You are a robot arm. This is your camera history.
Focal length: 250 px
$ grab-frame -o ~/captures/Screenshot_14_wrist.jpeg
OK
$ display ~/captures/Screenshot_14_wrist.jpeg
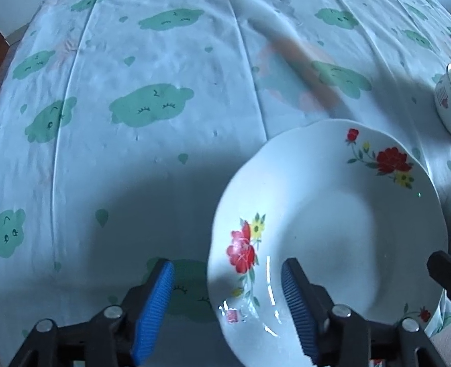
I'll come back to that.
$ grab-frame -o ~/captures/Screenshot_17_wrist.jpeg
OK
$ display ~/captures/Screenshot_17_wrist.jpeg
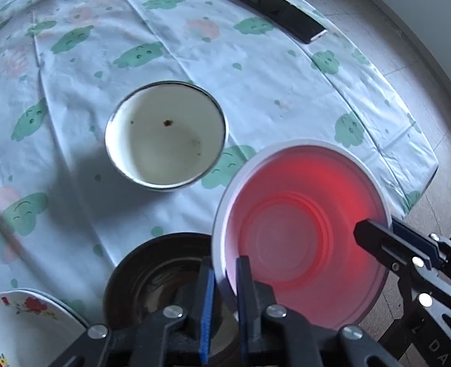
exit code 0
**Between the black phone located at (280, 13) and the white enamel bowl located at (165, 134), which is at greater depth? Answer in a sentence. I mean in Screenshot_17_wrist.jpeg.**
It's the black phone.

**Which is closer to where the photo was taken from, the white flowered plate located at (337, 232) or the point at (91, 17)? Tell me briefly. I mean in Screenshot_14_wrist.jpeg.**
the white flowered plate located at (337, 232)

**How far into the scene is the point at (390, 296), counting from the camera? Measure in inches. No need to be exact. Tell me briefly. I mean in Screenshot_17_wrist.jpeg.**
41 in.

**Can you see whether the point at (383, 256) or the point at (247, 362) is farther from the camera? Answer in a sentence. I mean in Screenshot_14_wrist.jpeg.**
It's the point at (383, 256).

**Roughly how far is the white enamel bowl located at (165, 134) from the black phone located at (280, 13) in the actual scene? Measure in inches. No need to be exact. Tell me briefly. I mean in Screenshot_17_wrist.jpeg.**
11 in

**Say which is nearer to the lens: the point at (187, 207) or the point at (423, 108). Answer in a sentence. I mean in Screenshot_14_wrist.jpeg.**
Pretty sure it's the point at (187, 207).

